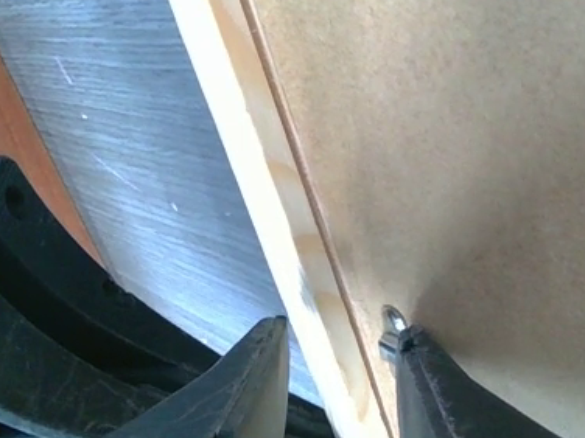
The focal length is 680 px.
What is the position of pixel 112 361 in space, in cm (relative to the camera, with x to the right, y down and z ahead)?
(-4.1, 3.3, 15.8)

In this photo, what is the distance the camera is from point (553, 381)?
118mm

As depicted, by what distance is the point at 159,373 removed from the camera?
162mm

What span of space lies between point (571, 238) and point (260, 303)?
0.14m

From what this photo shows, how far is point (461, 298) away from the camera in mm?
127

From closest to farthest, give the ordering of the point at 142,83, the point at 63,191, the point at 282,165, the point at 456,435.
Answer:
the point at 456,435
the point at 282,165
the point at 142,83
the point at 63,191

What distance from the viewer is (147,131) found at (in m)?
0.23

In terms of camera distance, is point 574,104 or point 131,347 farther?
point 131,347

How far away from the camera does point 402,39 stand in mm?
108

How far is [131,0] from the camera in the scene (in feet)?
0.63

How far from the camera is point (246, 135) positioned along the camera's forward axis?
0.14 meters

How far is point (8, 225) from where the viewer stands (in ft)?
0.47

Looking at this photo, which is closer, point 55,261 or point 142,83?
point 55,261

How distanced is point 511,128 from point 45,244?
0.344ft

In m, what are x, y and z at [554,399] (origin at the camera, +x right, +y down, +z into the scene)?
(0.049, 0.034, 0.120)

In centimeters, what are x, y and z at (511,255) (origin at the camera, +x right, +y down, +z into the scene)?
(3.7, 0.6, 11.1)

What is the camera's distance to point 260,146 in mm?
142

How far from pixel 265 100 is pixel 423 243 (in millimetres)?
45

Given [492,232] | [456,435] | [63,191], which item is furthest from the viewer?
[63,191]

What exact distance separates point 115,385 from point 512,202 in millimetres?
95

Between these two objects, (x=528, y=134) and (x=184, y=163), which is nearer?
(x=528, y=134)

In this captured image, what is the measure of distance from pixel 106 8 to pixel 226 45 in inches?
3.40
